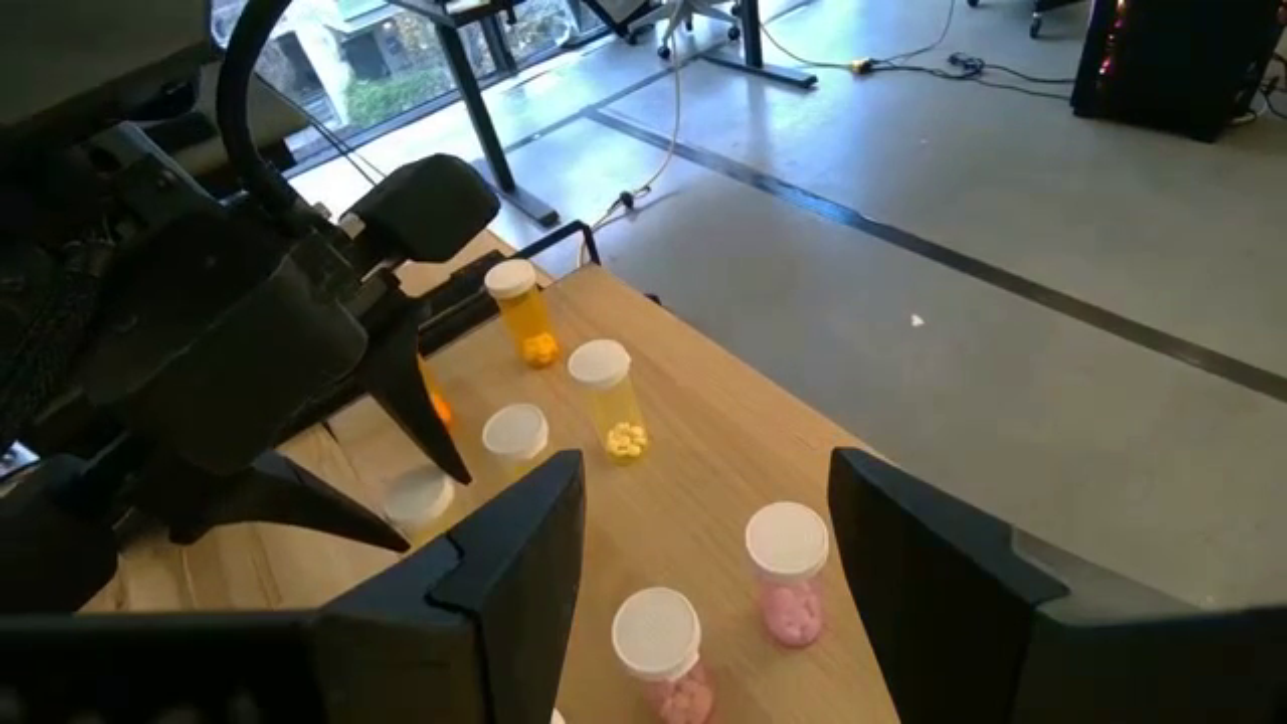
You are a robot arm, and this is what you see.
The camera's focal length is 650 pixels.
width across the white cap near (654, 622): 3 centimeters
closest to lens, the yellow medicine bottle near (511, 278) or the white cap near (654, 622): the white cap
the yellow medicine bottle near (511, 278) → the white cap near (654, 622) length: 21 centimeters
